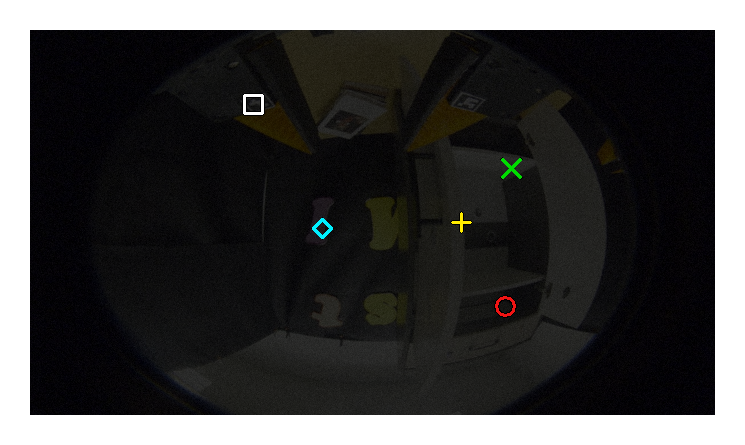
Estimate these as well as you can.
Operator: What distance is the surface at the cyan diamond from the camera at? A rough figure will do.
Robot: 97 cm
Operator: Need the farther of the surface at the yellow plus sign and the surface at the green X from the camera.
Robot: the surface at the green X
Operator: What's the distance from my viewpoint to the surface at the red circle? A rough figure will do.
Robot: 54 cm
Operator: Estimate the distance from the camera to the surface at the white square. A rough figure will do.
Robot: 6 cm
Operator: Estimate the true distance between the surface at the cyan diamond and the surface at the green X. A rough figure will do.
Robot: 95 cm
